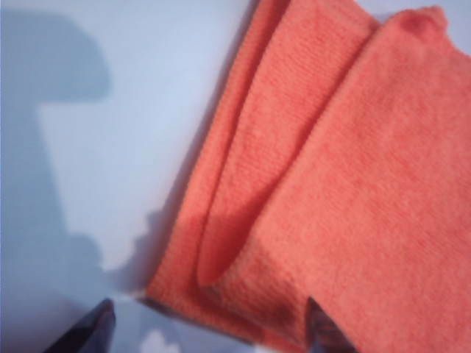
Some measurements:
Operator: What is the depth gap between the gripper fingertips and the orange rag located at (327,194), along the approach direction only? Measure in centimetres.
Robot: 4.8 centimetres
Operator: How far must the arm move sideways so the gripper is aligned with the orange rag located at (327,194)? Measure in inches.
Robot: Right: 1.7 inches
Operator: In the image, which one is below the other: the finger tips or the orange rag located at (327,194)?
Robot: The finger tips
